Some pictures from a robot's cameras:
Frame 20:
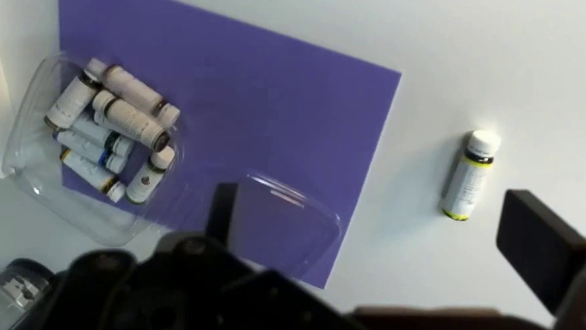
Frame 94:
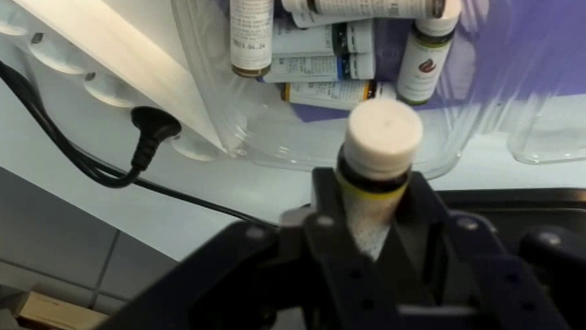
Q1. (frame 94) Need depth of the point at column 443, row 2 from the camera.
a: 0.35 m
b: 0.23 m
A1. b

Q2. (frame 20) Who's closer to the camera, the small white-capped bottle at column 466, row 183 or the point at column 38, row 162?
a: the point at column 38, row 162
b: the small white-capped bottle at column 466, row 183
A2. b

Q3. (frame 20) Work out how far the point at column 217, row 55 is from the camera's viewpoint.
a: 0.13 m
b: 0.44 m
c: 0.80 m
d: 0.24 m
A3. b

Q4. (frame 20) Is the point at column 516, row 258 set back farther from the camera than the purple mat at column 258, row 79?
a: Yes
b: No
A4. b

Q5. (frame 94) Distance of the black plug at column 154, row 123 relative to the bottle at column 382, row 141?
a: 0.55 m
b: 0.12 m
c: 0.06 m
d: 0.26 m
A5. d

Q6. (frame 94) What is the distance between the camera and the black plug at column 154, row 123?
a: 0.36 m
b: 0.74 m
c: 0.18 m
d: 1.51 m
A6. a

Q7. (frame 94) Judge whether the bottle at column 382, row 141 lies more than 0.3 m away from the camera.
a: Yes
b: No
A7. b

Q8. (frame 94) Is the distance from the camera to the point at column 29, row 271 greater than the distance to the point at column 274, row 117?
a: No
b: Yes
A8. b

